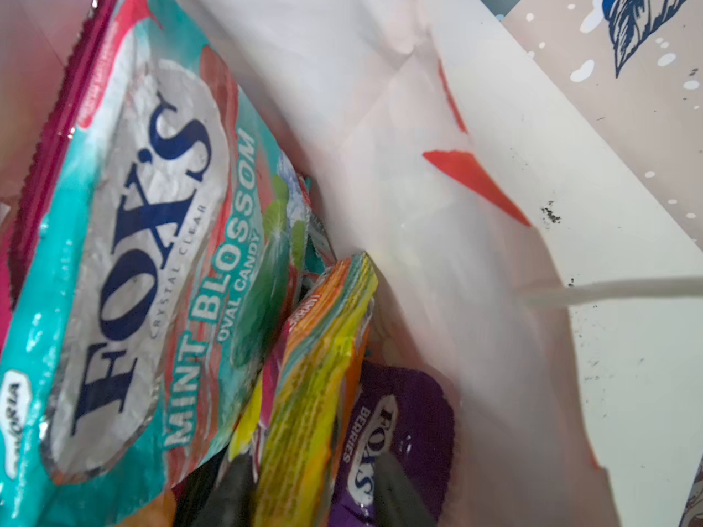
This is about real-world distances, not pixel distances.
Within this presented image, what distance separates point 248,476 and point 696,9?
0.549m

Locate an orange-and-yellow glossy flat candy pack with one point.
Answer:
[321,370]

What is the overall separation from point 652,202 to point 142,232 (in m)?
0.635

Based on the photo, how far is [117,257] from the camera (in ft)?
0.273

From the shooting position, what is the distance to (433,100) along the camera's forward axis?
0.102 metres

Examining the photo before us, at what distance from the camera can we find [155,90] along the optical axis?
86 mm

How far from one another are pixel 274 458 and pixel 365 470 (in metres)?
0.094

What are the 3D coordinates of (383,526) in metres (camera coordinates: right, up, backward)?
(0.007, -0.055, -0.085)

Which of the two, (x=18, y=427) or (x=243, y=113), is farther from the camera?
(x=243, y=113)

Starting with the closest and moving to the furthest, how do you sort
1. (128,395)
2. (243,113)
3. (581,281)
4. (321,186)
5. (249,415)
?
1. (128,395)
2. (243,113)
3. (249,415)
4. (321,186)
5. (581,281)

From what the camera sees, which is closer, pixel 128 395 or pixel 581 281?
pixel 128 395

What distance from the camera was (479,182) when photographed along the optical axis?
0.105 m

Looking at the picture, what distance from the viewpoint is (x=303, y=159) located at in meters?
0.171

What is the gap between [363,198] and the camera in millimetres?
151

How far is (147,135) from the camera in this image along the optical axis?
0.086 m

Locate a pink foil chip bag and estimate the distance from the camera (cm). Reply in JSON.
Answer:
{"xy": [62, 123], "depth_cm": 8.5}

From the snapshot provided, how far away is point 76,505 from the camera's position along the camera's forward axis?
3.15 inches

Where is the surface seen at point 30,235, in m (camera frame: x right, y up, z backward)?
(-0.080, 0.006, -0.085)
